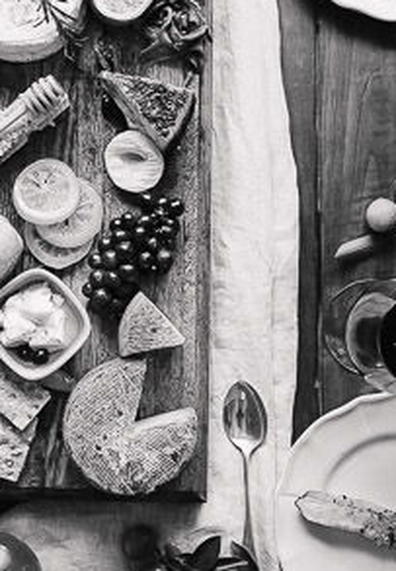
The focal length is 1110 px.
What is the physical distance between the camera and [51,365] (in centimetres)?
133

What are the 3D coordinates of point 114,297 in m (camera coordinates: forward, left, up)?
(1.34, 0.10, -0.01)

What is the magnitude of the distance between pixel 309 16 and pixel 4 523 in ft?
2.41

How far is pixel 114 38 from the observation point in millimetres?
1354

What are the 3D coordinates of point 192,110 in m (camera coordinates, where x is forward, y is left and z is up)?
(1.35, 0.01, 0.22)

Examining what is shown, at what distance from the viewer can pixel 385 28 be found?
1391 millimetres

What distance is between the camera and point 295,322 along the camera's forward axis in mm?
1396

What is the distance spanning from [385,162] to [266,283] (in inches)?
8.3

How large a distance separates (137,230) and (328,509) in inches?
15.6

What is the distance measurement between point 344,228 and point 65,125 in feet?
1.21

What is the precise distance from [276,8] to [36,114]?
334 millimetres

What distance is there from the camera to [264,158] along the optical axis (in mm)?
1394

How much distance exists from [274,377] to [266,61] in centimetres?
39

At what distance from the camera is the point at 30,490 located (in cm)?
135

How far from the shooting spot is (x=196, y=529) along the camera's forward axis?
139 cm

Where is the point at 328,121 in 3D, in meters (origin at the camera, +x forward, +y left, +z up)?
(1.40, -0.16, 0.21)

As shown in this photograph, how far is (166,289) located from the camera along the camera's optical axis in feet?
4.45

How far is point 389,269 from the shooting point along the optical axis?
1396 millimetres
